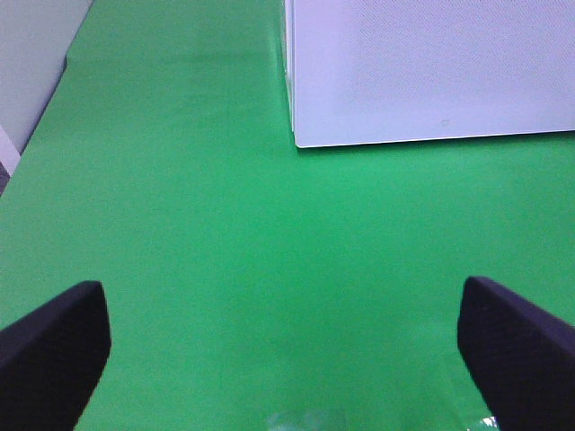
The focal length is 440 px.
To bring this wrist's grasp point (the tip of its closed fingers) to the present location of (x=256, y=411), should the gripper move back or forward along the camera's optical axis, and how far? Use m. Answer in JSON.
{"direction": "forward", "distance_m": 0.230}

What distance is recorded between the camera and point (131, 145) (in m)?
0.560

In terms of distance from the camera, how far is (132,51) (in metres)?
0.707

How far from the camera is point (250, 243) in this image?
0.456 meters

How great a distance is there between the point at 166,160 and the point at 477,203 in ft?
1.183

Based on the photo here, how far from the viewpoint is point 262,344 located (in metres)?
0.386

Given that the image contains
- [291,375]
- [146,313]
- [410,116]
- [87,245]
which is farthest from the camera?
[410,116]

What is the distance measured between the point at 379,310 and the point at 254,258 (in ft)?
0.426

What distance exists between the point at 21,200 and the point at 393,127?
1.414 ft

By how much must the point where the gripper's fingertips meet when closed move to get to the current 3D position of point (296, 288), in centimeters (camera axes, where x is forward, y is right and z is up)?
(30.0, 1.0, -5.6)

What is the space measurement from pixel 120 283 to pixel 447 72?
39.2 cm

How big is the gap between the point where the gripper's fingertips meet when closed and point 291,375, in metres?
0.274

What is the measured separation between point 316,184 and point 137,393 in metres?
0.275

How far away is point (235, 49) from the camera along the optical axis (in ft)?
2.299

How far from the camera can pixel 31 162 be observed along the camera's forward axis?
0.545 meters

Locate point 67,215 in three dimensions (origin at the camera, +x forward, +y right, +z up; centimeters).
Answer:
(48.7, -23.8, -2.2)

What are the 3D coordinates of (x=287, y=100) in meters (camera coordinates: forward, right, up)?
(0.611, 0.002, 0.132)

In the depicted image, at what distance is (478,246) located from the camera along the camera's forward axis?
1.458 feet

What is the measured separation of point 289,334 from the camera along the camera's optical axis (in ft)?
1.284

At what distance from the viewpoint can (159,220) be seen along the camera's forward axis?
48.1 centimetres

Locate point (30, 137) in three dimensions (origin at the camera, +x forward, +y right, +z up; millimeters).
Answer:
(589, -336, 76)

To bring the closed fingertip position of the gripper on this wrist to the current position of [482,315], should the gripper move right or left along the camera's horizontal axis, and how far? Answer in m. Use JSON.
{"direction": "right", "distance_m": 0.048}

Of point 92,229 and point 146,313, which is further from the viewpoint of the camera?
point 92,229

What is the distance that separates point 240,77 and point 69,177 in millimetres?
272

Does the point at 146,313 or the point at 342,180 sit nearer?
the point at 146,313

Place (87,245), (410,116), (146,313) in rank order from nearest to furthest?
(146,313) → (87,245) → (410,116)
